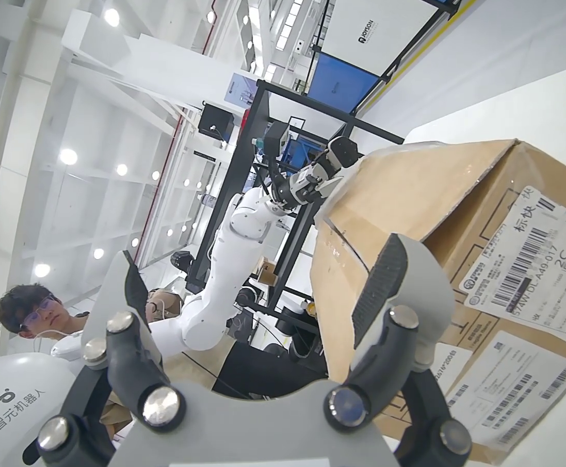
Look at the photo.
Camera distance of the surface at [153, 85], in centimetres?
About 349.1 centimetres from the camera.
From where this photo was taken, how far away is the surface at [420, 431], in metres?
Somewhere near 0.072 metres.
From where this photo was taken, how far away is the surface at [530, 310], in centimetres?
Somewhere near 17.5 centimetres.
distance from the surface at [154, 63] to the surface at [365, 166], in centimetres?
approx 434.7 centimetres
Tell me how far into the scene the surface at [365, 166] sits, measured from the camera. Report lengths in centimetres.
The surface at [365, 166] sits about 40.5 centimetres away.
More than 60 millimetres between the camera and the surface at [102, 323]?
Yes
